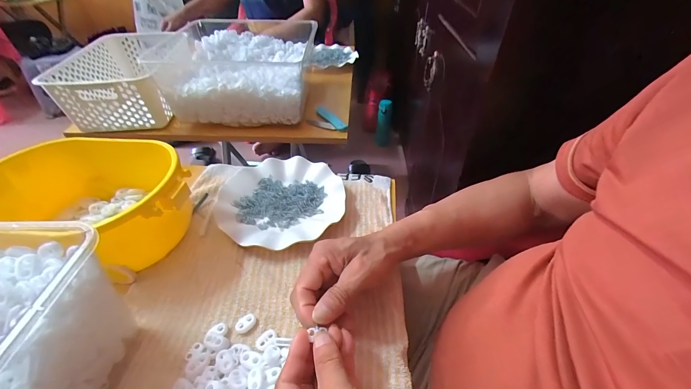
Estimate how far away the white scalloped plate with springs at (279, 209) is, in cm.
45.5
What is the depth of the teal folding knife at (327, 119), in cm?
65.7
